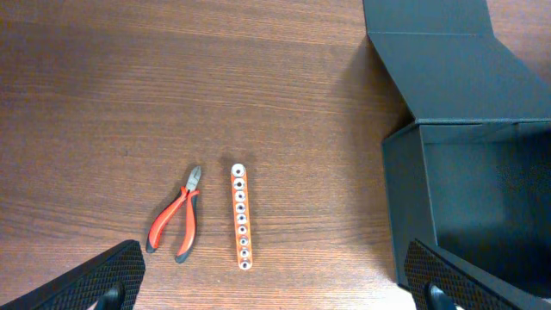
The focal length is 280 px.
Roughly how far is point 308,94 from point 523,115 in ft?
0.805

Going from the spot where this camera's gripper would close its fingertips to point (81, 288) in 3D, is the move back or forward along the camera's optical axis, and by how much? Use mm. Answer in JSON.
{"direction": "back", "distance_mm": 29}

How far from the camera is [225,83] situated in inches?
14.71

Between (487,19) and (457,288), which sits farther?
(487,19)

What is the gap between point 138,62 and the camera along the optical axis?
0.370 m

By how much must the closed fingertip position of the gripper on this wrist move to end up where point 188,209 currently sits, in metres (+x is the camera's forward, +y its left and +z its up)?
(0.228, 0.100, -0.029)

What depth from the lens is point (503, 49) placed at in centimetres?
40.6

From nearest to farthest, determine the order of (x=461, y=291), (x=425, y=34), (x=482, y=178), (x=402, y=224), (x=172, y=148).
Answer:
1. (x=461, y=291)
2. (x=402, y=224)
3. (x=172, y=148)
4. (x=482, y=178)
5. (x=425, y=34)

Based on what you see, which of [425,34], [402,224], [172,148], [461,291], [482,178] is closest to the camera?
[461,291]

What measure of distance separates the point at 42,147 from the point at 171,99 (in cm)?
16.3

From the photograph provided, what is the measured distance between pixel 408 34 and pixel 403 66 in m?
0.091

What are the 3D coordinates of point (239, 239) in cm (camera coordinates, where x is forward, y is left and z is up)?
(31.9, 4.2, -9.6)

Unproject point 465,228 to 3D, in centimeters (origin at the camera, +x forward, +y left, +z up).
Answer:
(35.7, -24.3, -9.4)

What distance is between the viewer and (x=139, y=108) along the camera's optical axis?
14.03 inches

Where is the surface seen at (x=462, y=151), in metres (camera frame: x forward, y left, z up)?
(0.378, -0.254, 0.005)

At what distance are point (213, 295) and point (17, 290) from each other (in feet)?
0.688

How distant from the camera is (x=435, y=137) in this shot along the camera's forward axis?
1.128 ft

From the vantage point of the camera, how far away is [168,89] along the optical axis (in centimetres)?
36.5

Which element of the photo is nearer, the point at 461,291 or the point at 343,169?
the point at 461,291

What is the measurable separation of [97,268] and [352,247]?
314 millimetres

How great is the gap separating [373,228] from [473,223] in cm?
13.5

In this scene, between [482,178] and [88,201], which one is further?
[482,178]

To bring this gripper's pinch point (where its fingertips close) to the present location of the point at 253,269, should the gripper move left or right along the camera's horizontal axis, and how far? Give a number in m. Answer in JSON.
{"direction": "left", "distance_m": 0.026}

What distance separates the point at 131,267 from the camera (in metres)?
0.088

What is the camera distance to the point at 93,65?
0.364 meters

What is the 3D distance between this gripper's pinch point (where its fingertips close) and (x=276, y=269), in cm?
25.4

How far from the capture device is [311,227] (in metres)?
0.342
